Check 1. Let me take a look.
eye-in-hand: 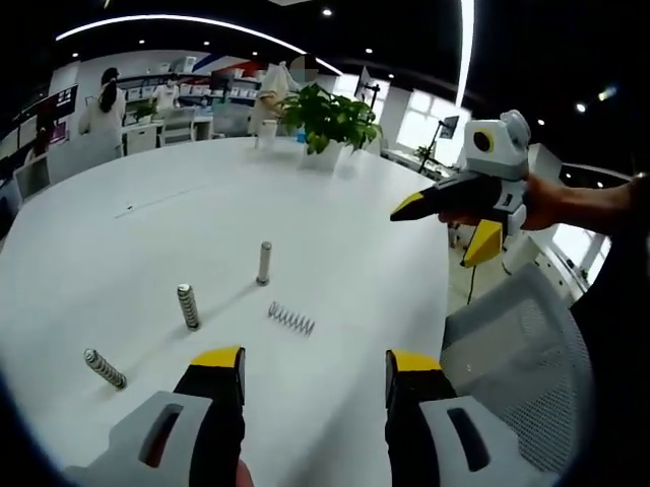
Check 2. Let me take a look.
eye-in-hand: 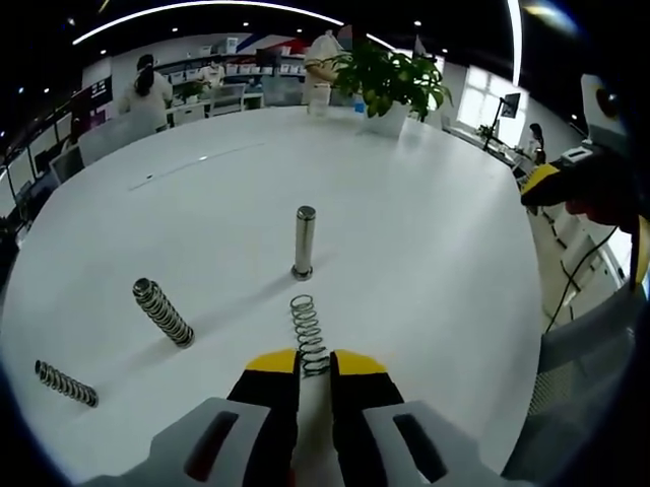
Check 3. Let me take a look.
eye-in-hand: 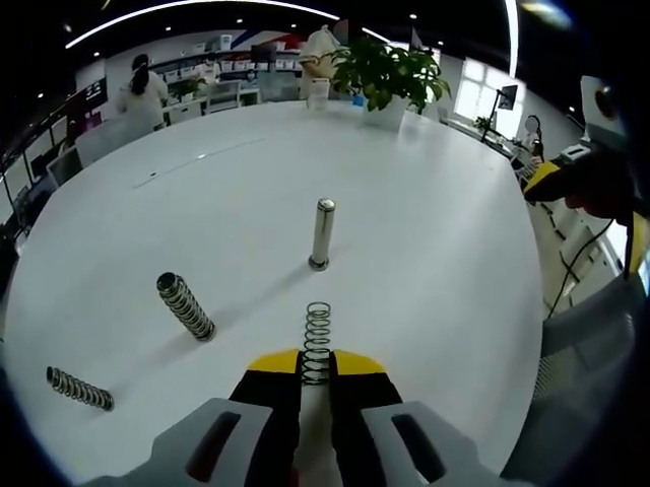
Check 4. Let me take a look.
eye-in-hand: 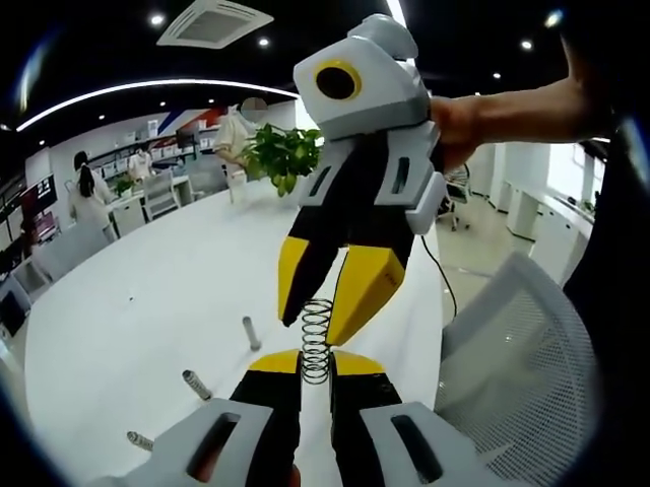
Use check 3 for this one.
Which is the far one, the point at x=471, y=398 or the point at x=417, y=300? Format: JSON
{"result": "point at x=417, y=300"}
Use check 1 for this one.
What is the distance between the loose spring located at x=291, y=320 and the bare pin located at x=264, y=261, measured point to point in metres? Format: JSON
{"result_m": 0.073}
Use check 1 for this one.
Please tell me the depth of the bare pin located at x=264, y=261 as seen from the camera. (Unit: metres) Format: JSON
{"result_m": 0.239}
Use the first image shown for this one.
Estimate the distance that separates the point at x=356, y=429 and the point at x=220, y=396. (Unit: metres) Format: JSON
{"result_m": 0.148}
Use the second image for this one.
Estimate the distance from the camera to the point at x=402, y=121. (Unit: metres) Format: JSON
{"result_m": 0.562}
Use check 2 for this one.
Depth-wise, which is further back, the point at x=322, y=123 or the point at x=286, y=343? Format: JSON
{"result": "point at x=322, y=123"}
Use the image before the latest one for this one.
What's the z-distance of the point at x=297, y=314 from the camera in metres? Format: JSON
{"result_m": 0.141}
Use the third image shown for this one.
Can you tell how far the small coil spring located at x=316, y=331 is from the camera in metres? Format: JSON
{"result_m": 0.134}
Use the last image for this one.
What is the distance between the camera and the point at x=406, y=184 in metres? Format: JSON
{"result_m": 0.093}
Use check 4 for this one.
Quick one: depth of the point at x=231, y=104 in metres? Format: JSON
{"result_m": 4.855}
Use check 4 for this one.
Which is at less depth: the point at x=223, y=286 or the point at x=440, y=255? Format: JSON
{"result": "point at x=223, y=286"}
